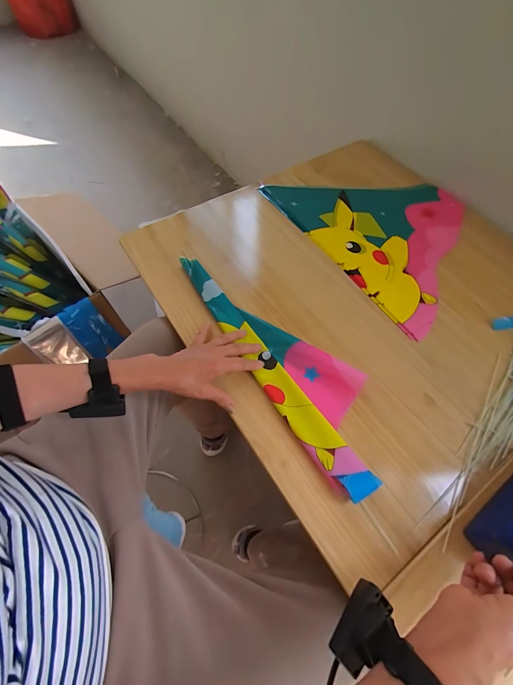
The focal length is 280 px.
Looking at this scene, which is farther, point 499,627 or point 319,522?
point 319,522

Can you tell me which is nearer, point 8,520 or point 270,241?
point 8,520

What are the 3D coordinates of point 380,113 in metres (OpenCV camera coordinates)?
(0.428, -0.791, 0.982)

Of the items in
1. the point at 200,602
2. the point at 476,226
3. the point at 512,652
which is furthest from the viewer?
the point at 476,226

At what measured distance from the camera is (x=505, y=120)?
618mm

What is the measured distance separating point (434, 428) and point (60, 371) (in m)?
0.549

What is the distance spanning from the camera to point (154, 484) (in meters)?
0.862

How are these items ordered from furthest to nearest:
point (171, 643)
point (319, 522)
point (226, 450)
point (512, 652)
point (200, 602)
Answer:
point (226, 450), point (319, 522), point (200, 602), point (171, 643), point (512, 652)

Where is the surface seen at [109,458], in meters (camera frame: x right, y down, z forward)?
(-0.206, 0.161, 0.397)

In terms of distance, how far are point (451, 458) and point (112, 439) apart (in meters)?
0.511

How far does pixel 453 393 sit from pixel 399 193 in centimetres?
52.2

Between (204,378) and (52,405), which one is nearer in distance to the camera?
(52,405)

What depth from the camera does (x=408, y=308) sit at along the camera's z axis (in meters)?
0.559

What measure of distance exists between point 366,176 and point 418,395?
1.961 feet

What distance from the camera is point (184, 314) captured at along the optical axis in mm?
546

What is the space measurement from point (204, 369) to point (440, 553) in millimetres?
401

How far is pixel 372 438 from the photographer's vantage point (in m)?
0.449

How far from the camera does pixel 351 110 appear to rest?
37.49 inches

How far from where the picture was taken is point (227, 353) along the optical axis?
45.6 cm

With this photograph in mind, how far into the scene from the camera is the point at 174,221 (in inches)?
25.38

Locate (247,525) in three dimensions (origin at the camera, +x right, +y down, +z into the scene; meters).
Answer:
(-0.025, 0.525, 0.817)

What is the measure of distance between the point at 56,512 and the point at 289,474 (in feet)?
0.951

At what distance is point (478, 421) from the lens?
1.513ft
